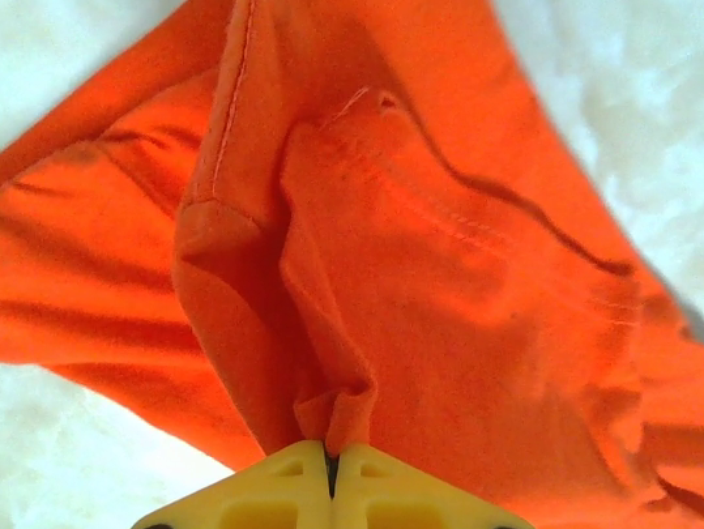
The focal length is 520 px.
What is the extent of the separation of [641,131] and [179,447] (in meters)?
0.210

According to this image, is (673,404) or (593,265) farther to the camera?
(673,404)

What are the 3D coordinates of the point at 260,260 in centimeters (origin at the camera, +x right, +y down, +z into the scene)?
(-2.7, -0.1, 14.9)

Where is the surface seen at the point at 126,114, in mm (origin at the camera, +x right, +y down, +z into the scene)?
(-67, -44, 150)

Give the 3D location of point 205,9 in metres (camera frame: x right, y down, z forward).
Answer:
(-0.043, -0.074, 0.149)

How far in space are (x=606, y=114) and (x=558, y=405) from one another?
0.384ft

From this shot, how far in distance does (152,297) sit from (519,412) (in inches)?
5.86

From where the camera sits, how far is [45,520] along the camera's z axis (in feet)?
0.594

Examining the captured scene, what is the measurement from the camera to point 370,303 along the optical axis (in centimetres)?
18.6

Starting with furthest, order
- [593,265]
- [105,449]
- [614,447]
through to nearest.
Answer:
[614,447] → [593,265] → [105,449]

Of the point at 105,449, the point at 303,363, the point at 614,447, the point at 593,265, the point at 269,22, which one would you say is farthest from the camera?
the point at 614,447

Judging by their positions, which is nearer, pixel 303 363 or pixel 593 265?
pixel 303 363

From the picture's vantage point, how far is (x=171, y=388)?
0.175m

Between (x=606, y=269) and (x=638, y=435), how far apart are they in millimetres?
81

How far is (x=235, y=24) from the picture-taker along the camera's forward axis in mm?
148

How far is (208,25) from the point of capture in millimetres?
150

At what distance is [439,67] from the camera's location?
17.2cm

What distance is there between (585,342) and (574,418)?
0.034 m

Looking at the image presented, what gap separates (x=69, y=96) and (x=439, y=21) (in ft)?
0.380

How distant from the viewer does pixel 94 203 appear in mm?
153

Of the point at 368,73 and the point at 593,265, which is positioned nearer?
the point at 368,73

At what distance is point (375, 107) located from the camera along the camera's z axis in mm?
171

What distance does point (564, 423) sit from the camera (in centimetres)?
21.9
